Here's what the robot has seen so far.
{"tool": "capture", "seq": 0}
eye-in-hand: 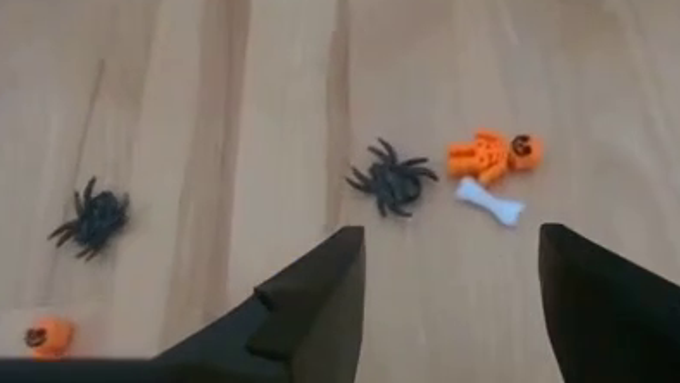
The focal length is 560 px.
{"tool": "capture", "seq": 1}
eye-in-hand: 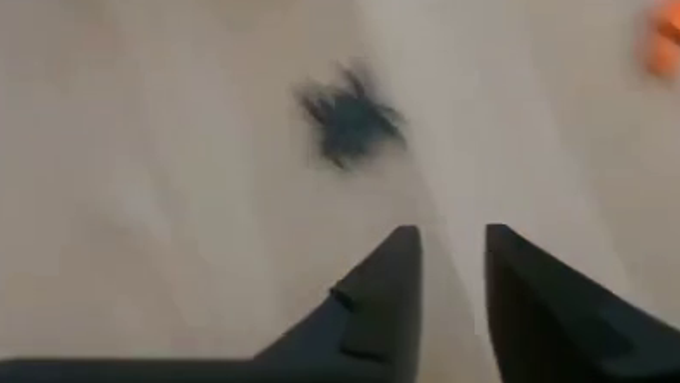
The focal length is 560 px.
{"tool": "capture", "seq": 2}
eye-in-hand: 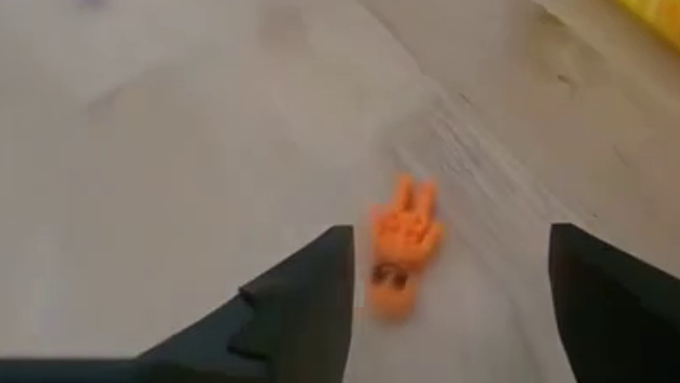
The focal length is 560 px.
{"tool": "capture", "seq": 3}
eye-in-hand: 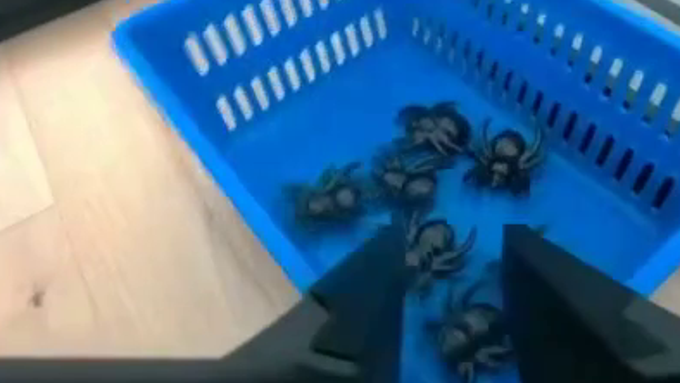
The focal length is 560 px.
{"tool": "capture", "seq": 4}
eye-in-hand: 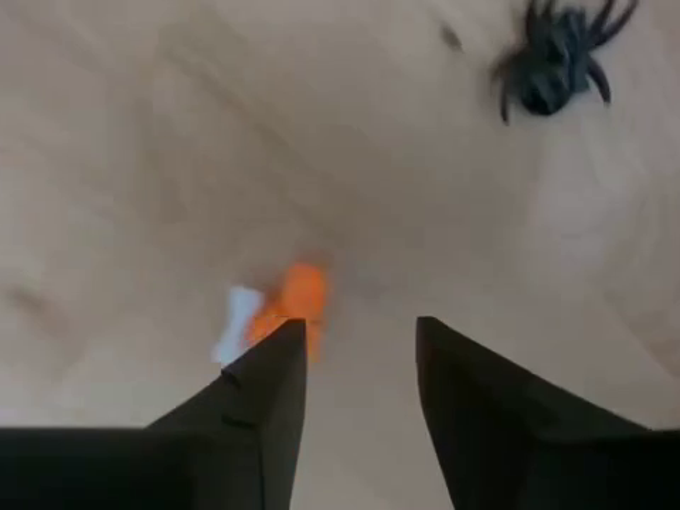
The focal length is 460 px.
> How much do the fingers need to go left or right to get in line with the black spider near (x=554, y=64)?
right 48 millimeters
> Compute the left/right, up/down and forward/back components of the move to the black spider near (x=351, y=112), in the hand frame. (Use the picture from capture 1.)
left 24 millimeters, up 7 millimeters, forward 66 millimeters
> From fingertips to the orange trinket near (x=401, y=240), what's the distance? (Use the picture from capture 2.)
~30 millimeters
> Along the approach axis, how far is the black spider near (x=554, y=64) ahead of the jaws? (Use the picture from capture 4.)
~25 millimeters
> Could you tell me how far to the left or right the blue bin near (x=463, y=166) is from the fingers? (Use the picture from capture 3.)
right 13 millimeters
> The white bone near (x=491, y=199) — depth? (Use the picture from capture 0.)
~218 millimeters
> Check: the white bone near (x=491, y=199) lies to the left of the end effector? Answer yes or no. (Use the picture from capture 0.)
no
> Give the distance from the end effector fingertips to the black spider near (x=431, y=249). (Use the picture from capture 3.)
~63 millimeters
